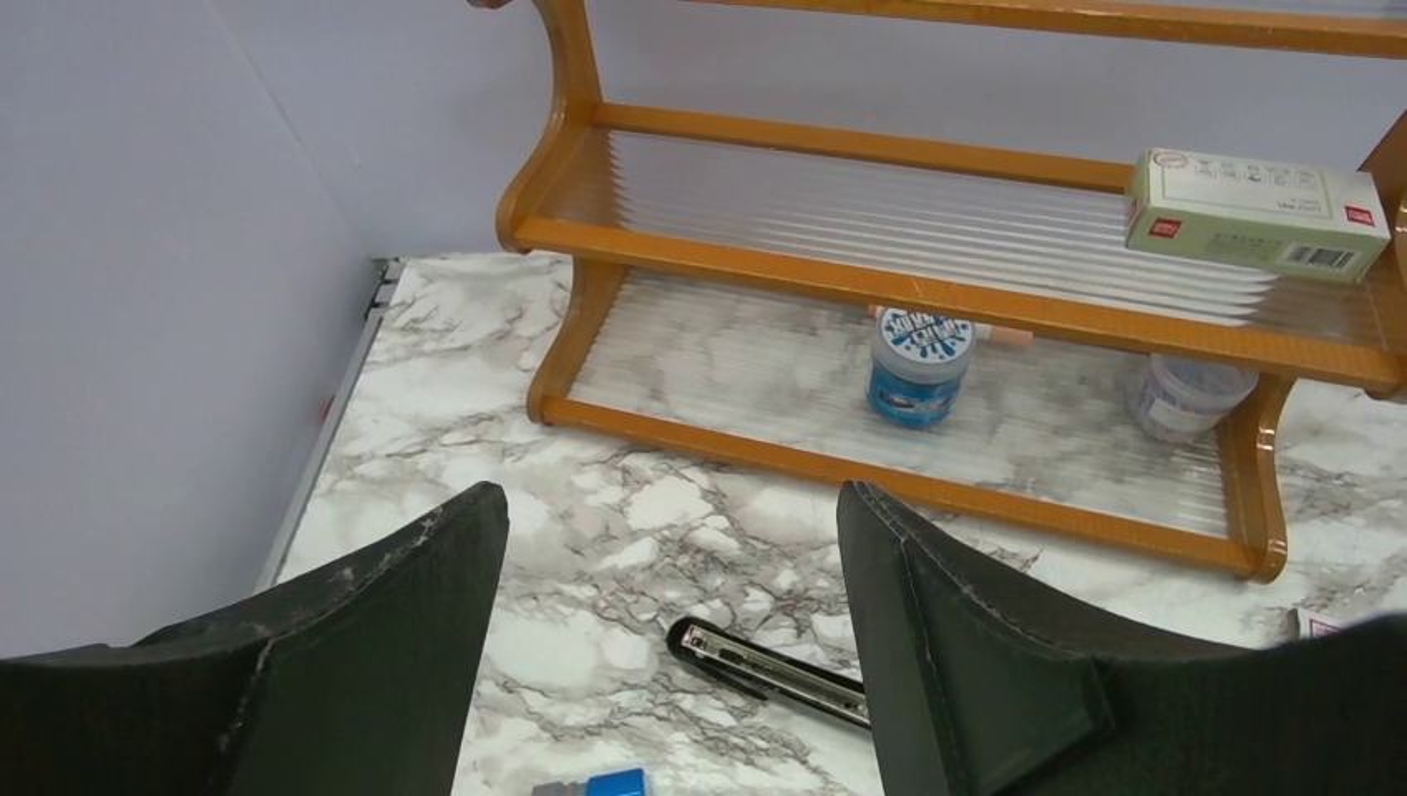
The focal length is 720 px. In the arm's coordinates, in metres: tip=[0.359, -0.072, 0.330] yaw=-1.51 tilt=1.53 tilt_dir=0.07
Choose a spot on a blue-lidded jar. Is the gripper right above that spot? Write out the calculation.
Blue-lidded jar: at (920, 365)
Spot straight below the gripper: (724, 785)
Error right in the picture ≈ 0.131 m
Error up in the picture ≈ 0.221 m
Picture right, in the arm's axes = (cos(yaw), sin(yaw)) = (cos(-1.51), sin(-1.51)) = (0.061, -0.998)
Picture up, in the arm's axes = (-sin(yaw), cos(yaw)) = (0.998, 0.061)
Move = error right × picture right + error up × picture up = 0.131 × (0.061, -0.998) + 0.221 × (0.998, 0.061) = (0.229, -0.117) m
New position = tip + move = (0.359, -0.072) + (0.229, -0.117) = (0.588, -0.189) m
Distance to move = √(0.229² + (-0.117)²) = 0.257 m
Lined up (within 0.02 m)? 0.257 ≥ 0.02, so no
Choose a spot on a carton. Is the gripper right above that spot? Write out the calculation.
Carton: at (1253, 213)
Spot straight below the gripper: (724, 785)
Error right in the picture ≈ 0.283 m
Error up in the picture ≈ 0.225 m
Picture right, in the arm's axes = (cos(yaw), sin(yaw)) = (cos(-1.51), sin(-1.51)) = (0.061, -0.998)
Picture up, in the arm's axes = (-sin(yaw), cos(yaw)) = (0.998, 0.061)
Move = error right × picture right + error up × picture up = 0.283 × (0.061, -0.998) + 0.225 × (0.998, 0.061) = (0.242, -0.269) m
New position = tip + move = (0.359, -0.072) + (0.242, -0.269) = (0.601, -0.341) m
Distance to move = √(0.242² + (-0.269)²) = 0.362 m
Lined up (within 0.02 m)? 0.362 ≥ 0.02, so no
